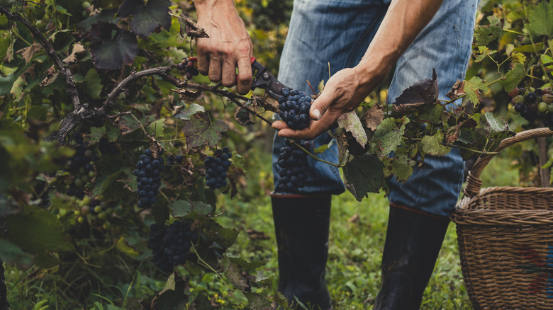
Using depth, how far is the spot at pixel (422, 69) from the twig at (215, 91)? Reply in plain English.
Best guess: 38.6cm.
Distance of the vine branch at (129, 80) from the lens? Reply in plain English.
99.8cm or so.
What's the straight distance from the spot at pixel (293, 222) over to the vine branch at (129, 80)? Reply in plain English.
Around 46.4cm.
